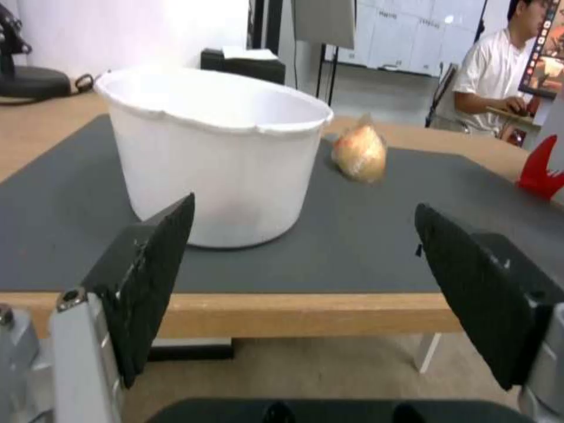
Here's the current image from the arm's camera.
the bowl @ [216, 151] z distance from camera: 0.231 meters
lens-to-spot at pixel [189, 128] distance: 0.220 meters
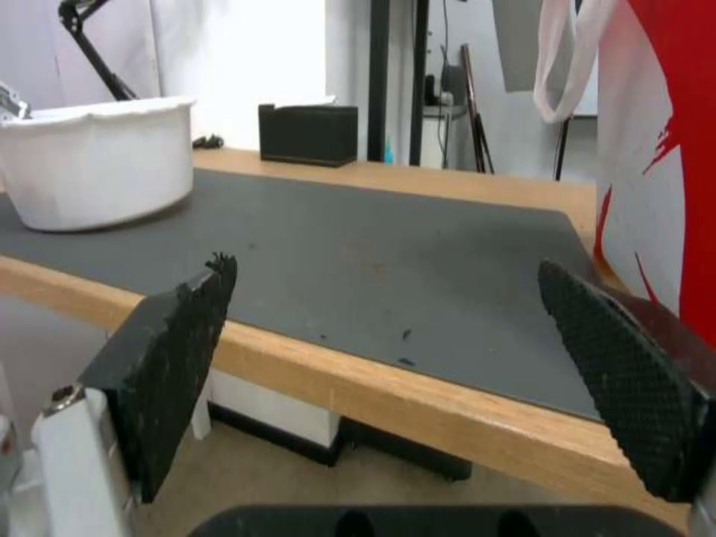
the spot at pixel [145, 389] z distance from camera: 0.078 meters
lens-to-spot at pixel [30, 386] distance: 1.075 meters
